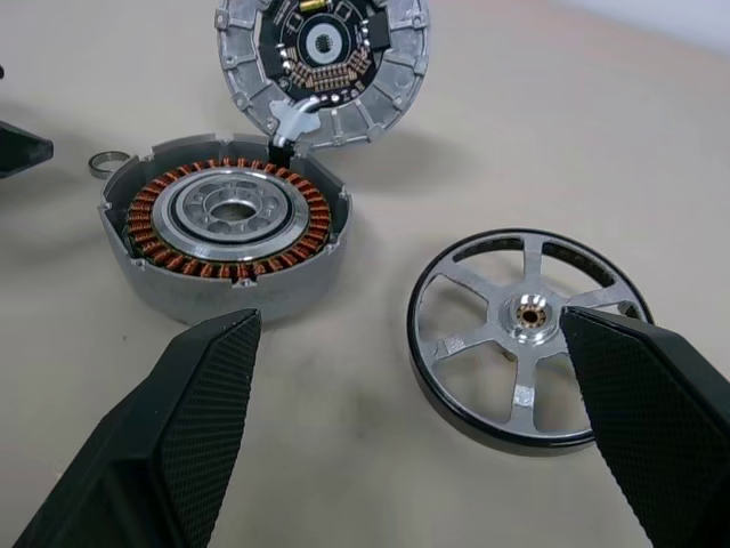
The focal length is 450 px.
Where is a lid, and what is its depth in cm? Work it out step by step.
Location: (325, 73)
Endpoints: (226, 77), (423, 77)
Apparent size = 423 - 226 = 197 px
Real size ≈ 8.7 cm
Distance from the camera = focal length × real size / apparent size = 450 × 8.7 / 197 = 19.9 cm
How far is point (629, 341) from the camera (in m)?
0.077
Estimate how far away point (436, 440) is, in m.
0.145
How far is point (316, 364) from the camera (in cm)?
16.0
